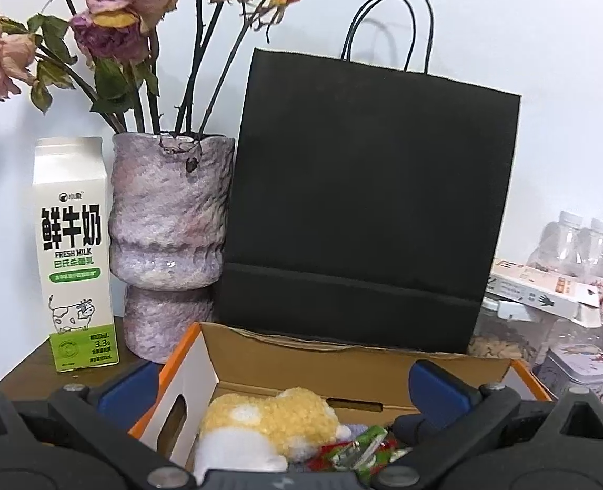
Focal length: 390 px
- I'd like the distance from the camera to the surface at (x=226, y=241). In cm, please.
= 35.8
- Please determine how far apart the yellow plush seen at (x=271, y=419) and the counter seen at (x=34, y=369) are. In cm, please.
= 27.3
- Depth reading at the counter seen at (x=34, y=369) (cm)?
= 33.0
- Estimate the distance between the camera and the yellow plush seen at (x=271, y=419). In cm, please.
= 25.1
